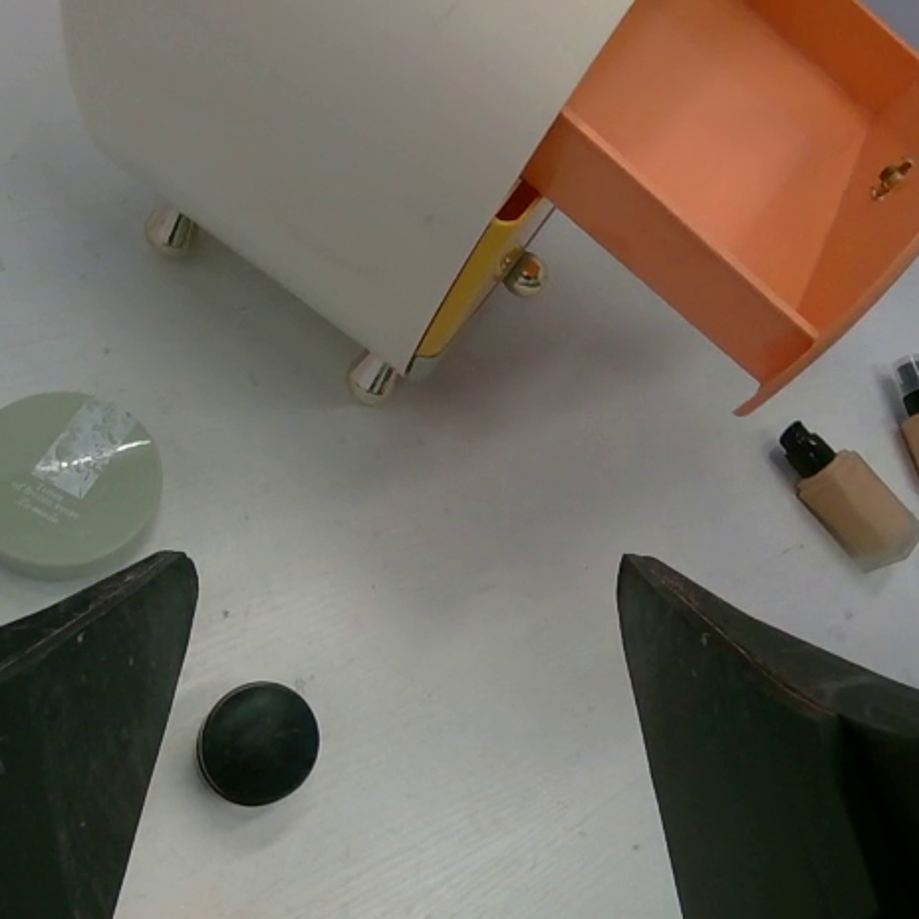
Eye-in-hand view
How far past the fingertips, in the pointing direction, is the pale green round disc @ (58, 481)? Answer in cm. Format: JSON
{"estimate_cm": 11.4}
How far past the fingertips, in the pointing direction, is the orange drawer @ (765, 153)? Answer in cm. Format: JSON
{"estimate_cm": 21.9}
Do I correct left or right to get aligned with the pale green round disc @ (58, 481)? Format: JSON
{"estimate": "left"}
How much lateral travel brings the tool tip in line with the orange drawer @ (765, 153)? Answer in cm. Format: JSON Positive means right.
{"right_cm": 13.9}
